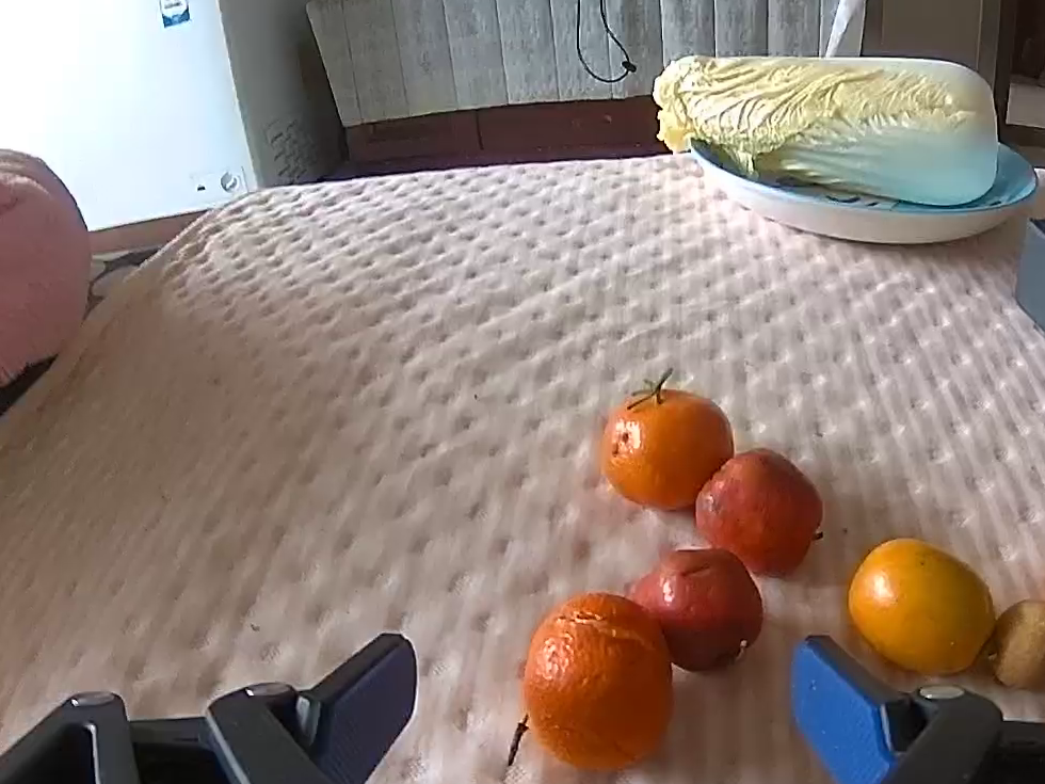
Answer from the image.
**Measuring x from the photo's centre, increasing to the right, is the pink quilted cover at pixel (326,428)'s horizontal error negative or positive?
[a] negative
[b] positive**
[a]

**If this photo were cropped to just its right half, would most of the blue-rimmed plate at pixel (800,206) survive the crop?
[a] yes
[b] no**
[a]

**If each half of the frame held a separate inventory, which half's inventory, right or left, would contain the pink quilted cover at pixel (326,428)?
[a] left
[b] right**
[a]

